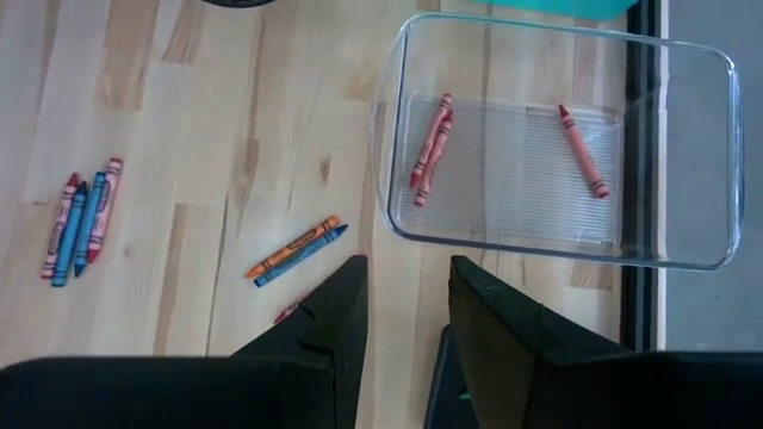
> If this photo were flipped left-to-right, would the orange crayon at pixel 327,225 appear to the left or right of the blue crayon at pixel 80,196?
Left.
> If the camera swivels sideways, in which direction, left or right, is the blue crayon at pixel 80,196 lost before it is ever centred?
Right.
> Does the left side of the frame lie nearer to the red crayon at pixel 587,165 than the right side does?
No.
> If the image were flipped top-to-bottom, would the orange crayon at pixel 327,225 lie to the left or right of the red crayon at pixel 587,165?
Left.
